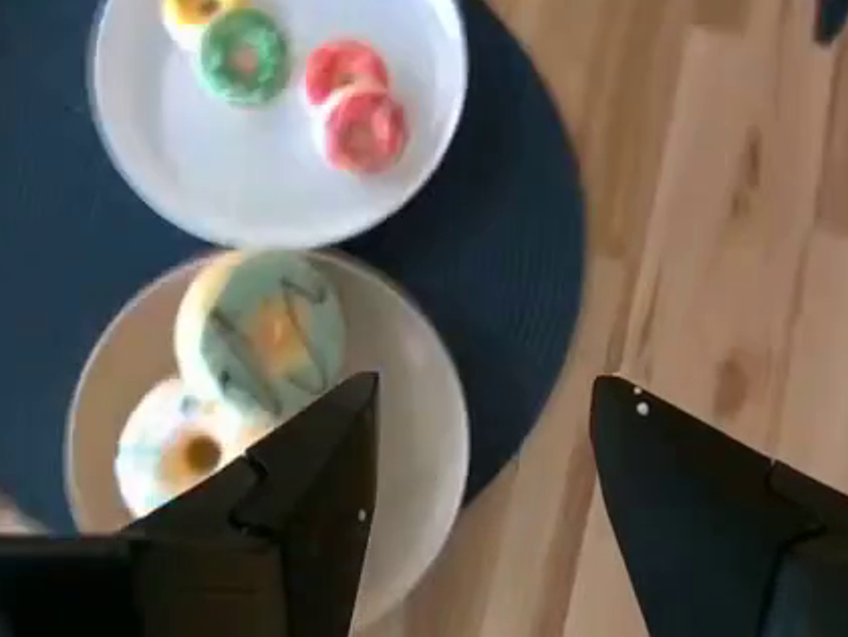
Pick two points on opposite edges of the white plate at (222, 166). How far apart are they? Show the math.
Physical span ≈ 19.1 cm
Edges: (91, 87), (464, 87)
Apparent span = 464 - 91 = 373 px
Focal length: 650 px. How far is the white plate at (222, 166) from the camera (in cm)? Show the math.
Depth = focal length × physical span / apparent span = 650 × 19.1 / 373 = 33.3 cm
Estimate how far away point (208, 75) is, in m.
0.344
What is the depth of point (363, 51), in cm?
34.4
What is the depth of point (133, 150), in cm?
33.3
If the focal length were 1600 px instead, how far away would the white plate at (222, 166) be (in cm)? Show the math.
Depth = focal length × physical span / apparent span = 1600 × 19.1 / 373 = 81.9 cm
